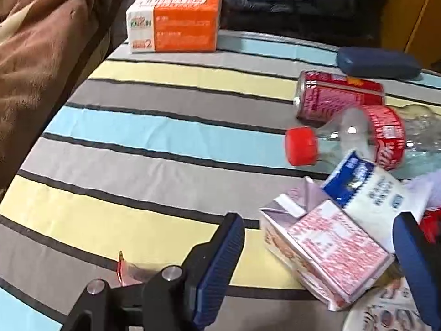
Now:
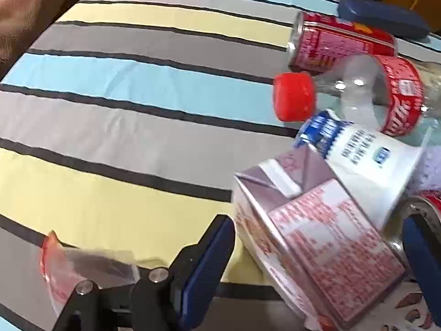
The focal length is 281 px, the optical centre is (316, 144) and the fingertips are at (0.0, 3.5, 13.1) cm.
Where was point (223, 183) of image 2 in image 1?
[252, 215]
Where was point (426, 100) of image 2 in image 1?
[410, 138]
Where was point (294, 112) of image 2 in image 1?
[302, 158]
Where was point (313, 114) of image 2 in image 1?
[317, 159]
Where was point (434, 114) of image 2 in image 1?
[421, 148]
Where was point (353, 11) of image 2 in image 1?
[349, 61]
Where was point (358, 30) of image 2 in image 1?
[351, 83]
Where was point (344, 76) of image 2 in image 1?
[340, 125]
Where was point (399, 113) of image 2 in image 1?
[384, 153]
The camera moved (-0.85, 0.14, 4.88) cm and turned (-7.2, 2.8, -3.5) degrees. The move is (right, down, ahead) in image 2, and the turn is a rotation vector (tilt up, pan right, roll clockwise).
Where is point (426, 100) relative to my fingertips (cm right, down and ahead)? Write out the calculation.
In image 1: (410, 138)
Lens distortion: too large to triangulate
Depth ≈ 18.3 cm
Right of the camera ≈ 7.6 cm
Down from the camera ≈ -3.1 cm
From the fingertips = (right, down, depth) − fingertips = (7.6, -3.1, 18.3) − (0.0, 3.5, 13.1) = (7.6, -6.6, 5.2) cm
Would closing now pinch that exact spot? no
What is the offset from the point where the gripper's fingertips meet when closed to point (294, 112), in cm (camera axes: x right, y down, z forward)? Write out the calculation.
In image 1: (302, 158)
Lens distortion: small
Without the rotation = (302, 158) rotated by (7.2, -2.8, 3.5) degrees = (288, 121)
Parallax in y = 121 − 112 = 9 px, too small to triangulate
Depth ≈ 16.2 cm
Right of the camera = (x − centre x) × depth ÷ focal length = (294 − 316) × 16.2 ÷ 281 = -1.3 cm
Down from the camera = (y − centre y) × depth ÷ focal length = (112 − 144) × 16.2 ÷ 281 = -1.8 cm
From the fingertips = (right, down, depth) − fingertips = (-1.3, -1.8, 16.2) − (0.0, 3.5, 13.1) = (-1.3, -5.3, 3.1) cm
Would closing now pinch that exact spot? no
